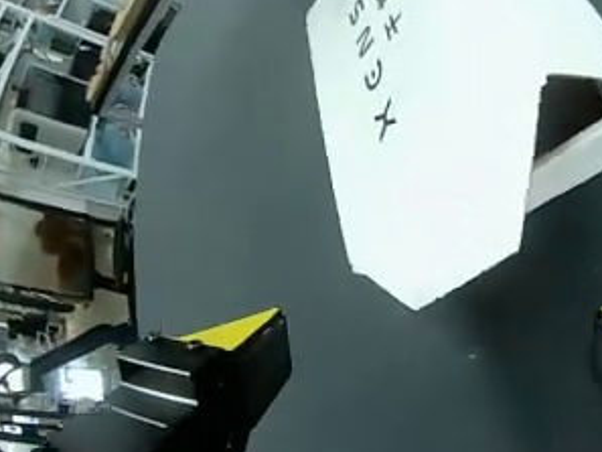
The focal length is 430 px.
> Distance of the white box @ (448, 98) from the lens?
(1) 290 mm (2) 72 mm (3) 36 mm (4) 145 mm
(4) 145 mm
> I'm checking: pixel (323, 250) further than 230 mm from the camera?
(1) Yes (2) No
(1) Yes
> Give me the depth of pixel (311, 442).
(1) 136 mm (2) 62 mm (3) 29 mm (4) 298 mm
(4) 298 mm
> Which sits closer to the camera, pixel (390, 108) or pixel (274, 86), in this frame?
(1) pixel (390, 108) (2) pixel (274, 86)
(1) pixel (390, 108)
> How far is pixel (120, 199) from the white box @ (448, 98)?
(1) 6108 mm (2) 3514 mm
(2) 3514 mm
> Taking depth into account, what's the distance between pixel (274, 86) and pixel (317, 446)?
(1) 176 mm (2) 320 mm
(2) 320 mm
